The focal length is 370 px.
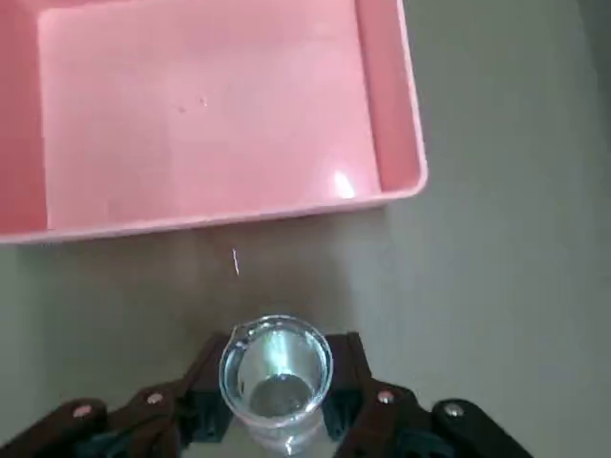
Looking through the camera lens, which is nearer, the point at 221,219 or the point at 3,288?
the point at 221,219

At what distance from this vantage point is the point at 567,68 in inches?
13.00

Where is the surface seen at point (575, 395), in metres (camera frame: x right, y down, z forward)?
(0.223, 0.136, 0.307)

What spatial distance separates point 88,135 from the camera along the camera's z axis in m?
0.335

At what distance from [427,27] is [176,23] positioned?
0.763ft

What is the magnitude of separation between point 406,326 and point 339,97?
0.689 feet

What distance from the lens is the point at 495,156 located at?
326 mm

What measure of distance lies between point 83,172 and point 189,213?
0.348 feet

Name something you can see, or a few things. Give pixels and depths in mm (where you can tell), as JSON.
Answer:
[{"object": "small beaker", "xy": [276, 370]}, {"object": "tray", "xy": [390, 124], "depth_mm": 277}]

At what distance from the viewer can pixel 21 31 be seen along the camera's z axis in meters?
0.327

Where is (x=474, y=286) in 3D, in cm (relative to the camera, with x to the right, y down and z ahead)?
(14.3, 4.6, 31.7)

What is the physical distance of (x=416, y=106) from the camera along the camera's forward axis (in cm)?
22.5

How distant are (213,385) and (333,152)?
0.251 metres

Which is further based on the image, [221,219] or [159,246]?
[159,246]

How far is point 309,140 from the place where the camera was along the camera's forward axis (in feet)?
1.075

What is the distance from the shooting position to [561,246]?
31.7 cm

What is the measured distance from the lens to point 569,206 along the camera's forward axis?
0.320 m
